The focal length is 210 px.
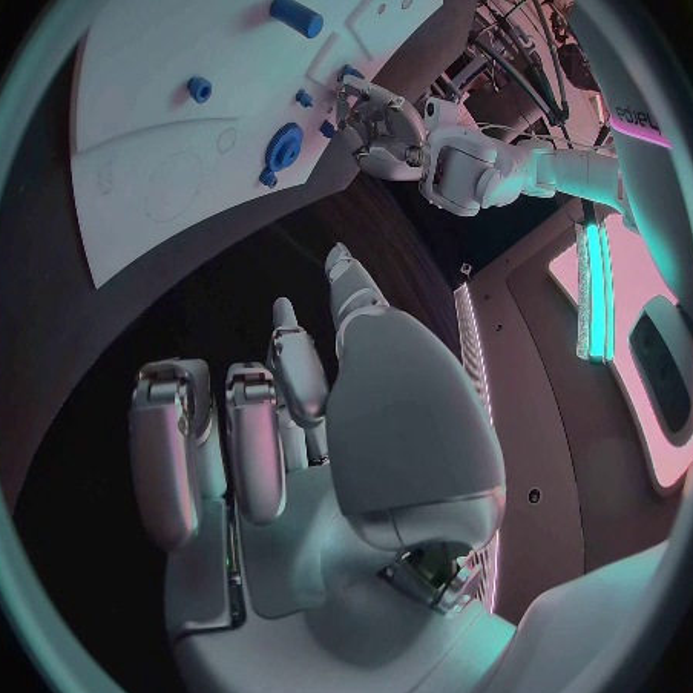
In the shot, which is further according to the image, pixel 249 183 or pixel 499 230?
pixel 499 230

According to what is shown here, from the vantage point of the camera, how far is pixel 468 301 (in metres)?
2.330

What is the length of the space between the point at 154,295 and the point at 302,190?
0.357 m

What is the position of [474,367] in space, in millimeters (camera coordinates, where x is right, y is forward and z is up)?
(1236, 1777, -162)

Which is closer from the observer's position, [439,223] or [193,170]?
[193,170]

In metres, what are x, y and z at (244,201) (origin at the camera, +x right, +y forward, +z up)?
(-0.148, 0.251, 0.170)

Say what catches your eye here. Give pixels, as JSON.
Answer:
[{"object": "board", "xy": [147, 175]}]

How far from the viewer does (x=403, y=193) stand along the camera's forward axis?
224.3 cm

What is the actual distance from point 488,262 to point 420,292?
134.6 centimetres

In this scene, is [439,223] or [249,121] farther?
[439,223]

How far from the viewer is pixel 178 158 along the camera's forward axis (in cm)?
10.9

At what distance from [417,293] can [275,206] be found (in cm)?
173.5

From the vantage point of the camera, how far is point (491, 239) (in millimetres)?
2214

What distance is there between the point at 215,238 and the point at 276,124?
0.161 metres

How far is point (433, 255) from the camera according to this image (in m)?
2.483

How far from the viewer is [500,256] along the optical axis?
2.223 meters

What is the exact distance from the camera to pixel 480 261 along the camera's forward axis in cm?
236.4

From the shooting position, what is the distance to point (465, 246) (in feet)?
7.659
